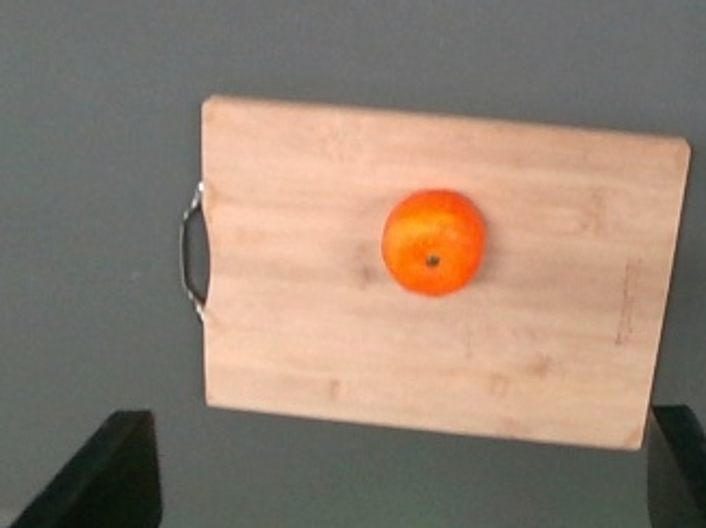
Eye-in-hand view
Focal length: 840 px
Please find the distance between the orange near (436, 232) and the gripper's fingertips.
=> 36.3 cm
